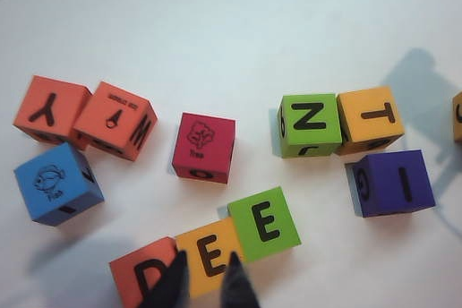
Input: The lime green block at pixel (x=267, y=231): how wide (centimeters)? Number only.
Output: 4.7
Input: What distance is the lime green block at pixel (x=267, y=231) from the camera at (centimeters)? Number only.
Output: 34.4
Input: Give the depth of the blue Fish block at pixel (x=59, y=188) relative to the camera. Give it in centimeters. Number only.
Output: 34.8
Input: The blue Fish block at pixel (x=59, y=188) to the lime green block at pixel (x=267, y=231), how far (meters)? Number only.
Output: 0.181
